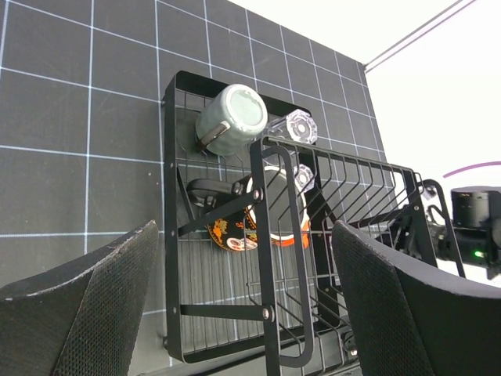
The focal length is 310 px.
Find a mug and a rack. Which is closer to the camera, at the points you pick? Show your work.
Mug: pixel (236, 117), depth ≈ 44.1 cm
Rack: pixel (272, 297), depth ≈ 23.8 cm
Comparison: 23.8 < 44.1
Closer: rack
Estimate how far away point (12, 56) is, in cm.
39.8
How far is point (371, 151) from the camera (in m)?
0.85
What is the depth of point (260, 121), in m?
0.47
